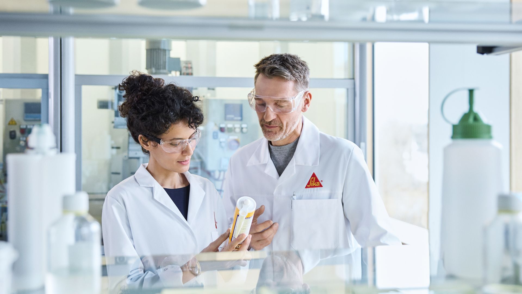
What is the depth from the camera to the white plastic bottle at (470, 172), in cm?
67.6
